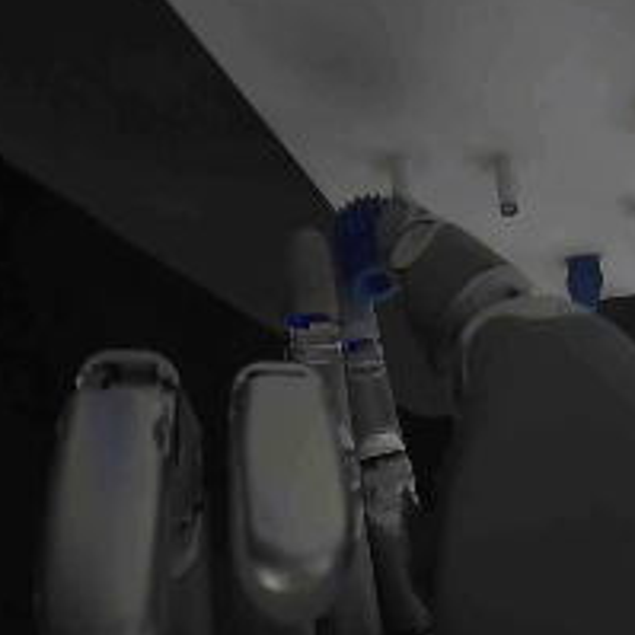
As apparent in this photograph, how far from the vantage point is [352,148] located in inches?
6.21

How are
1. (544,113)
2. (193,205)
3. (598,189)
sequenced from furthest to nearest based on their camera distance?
1. (193,205)
2. (598,189)
3. (544,113)

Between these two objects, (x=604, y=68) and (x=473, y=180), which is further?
(x=473, y=180)

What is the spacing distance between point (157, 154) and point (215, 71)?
0.05 metres

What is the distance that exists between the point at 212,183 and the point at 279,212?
0.110 feet

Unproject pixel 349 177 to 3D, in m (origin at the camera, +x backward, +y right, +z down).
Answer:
(-0.172, 0.012, -0.045)

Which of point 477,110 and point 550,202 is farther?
point 550,202

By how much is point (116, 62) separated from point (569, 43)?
0.463 feet

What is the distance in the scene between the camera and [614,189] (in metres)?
0.15

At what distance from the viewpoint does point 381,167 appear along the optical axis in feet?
0.54

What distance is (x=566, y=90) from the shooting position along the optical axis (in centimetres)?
11.7

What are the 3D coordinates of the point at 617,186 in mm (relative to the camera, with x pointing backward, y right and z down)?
(-150, 124, -50)

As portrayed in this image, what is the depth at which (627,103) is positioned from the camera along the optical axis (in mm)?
114

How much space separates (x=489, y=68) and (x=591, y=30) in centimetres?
3.2

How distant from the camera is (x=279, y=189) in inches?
7.45

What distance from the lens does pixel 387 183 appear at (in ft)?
0.57

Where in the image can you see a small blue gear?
(362, 234)

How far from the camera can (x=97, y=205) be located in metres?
0.20
